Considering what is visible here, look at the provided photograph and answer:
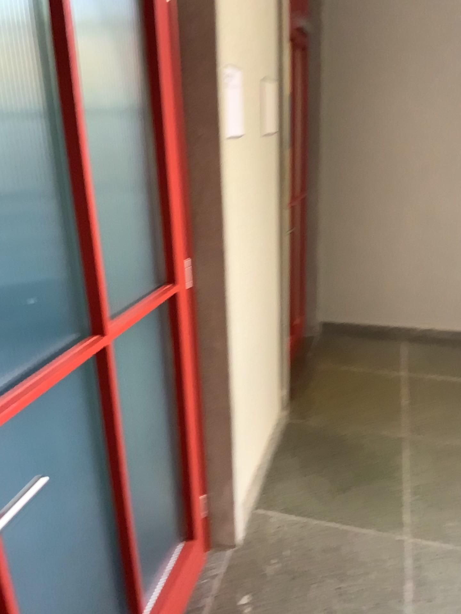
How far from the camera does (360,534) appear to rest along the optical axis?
6.60ft

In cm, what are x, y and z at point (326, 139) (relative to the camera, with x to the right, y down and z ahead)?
(67, -118, 362)

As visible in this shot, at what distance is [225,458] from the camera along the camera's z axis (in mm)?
1835

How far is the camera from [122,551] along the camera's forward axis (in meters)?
1.32

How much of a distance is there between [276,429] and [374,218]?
1818 mm

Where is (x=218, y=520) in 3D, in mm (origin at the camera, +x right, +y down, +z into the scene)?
(-49, 816, 1935)

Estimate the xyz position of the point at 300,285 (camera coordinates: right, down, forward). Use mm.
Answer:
(487, -140, 3619)

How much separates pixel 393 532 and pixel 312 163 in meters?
2.53

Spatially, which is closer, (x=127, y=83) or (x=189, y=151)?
(x=127, y=83)

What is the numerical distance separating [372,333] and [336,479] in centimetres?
180

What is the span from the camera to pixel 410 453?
8.16 ft

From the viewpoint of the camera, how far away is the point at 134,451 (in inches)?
66.5

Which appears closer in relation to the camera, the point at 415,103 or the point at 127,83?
the point at 127,83

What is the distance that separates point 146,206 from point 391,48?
2.71m

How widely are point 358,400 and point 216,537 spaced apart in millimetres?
1362

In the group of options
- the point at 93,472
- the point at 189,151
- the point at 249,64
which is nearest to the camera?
the point at 93,472

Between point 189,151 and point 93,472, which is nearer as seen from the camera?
point 93,472

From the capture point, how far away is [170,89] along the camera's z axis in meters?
1.44

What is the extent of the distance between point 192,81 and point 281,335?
165cm

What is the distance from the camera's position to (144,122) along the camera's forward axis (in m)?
1.30

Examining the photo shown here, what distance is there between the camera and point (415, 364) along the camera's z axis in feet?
11.3

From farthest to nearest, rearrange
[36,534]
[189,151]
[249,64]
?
1. [249,64]
2. [189,151]
3. [36,534]

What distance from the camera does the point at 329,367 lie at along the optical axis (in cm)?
346
